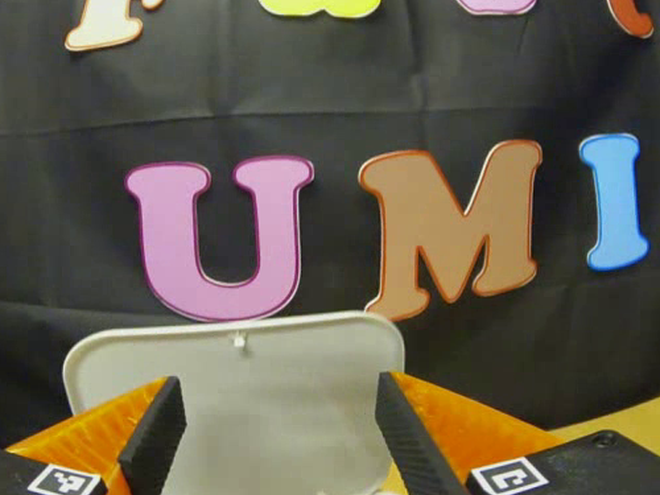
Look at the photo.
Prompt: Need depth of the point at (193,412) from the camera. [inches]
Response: The point at (193,412) sits about 7.7 in away.

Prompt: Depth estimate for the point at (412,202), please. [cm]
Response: Looks like 62.3 cm.

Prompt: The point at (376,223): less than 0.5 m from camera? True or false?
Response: False

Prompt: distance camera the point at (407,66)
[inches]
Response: 24.0 in from the camera.

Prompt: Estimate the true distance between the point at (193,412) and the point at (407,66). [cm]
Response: Around 62.8 cm, point to point.

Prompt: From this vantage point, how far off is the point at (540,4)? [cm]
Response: Roughly 59.9 cm from the viewpoint.

